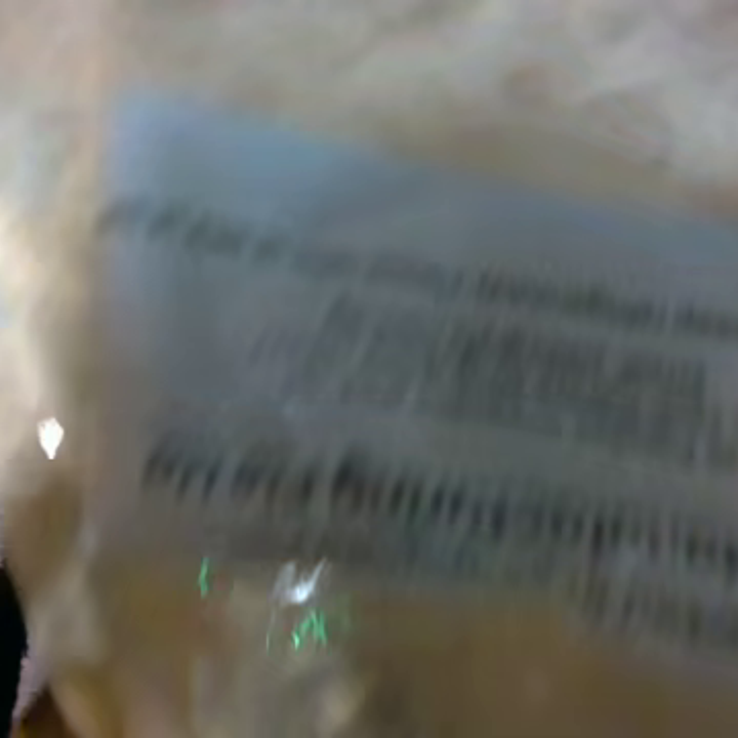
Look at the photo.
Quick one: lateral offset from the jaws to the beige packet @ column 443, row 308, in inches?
0.8 in right.
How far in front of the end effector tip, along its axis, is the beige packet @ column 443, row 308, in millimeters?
18 mm.
